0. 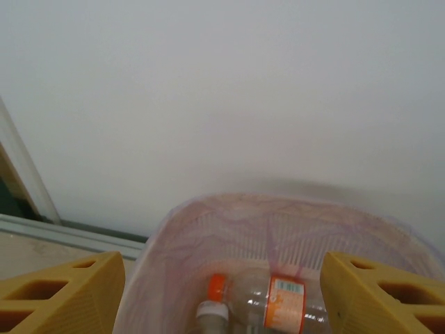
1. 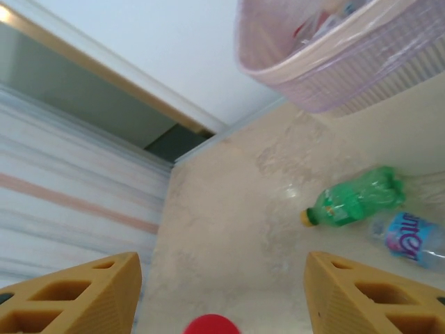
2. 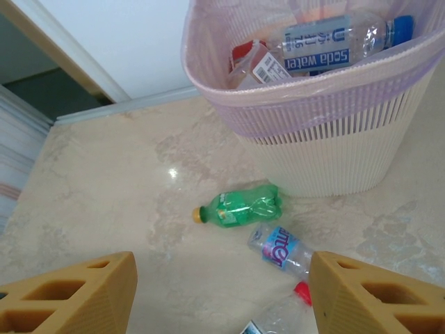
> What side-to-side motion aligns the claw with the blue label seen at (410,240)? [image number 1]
With respect to the gripper tips, the lateral displacement of the blue label seen at (410,240) is 0.211 meters to the right.
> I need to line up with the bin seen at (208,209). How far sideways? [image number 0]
Compared with the fingertips, the bin seen at (208,209) sits off to the side by 0.016 meters to the left.
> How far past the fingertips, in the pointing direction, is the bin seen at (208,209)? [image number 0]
The forward offset of the bin seen at (208,209) from the gripper's fingertips along the gripper's axis is 0.173 meters.
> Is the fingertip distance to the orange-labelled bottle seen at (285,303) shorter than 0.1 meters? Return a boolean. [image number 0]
False
